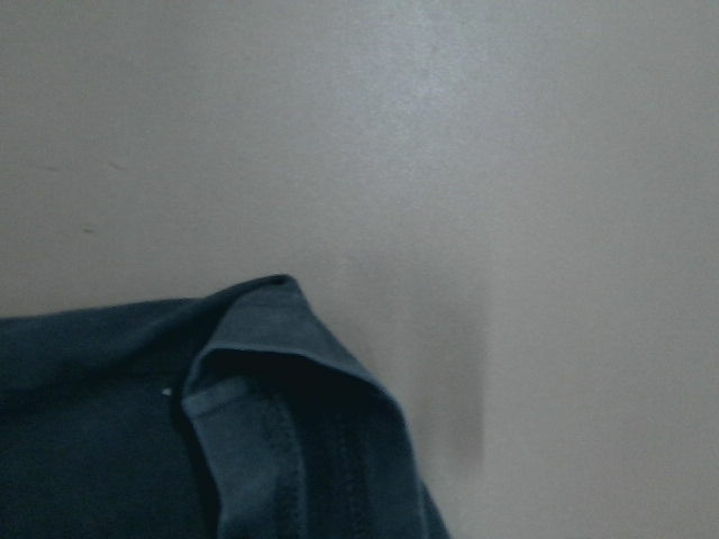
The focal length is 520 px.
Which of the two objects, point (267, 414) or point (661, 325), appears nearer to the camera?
point (267, 414)

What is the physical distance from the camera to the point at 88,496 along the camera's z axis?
0.454 ft

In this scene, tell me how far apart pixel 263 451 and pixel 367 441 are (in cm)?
3.0

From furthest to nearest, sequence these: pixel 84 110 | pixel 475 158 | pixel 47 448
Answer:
1. pixel 475 158
2. pixel 84 110
3. pixel 47 448

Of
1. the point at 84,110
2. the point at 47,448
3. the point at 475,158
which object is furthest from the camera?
the point at 475,158

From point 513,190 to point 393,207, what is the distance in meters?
0.046

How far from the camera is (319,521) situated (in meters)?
0.148

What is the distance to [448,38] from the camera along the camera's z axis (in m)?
0.187

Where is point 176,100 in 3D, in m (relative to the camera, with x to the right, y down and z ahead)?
(-0.059, -0.053, 0.165)

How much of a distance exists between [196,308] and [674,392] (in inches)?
7.01

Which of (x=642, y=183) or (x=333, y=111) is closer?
(x=333, y=111)

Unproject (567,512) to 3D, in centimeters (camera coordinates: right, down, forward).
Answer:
(7.4, 8.7, 18.4)

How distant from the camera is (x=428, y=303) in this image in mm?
177

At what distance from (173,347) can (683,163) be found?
201 mm

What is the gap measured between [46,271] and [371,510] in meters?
0.119

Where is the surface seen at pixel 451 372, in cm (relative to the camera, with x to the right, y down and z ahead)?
(3.1, 3.6, 17.6)

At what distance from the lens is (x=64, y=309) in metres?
0.154

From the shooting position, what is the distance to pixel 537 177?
0.191 m

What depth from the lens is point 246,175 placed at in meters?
0.168

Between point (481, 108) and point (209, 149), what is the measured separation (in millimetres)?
97

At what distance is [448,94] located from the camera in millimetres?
186

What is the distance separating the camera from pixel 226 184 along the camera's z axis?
16.7 centimetres

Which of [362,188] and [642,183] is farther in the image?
[642,183]
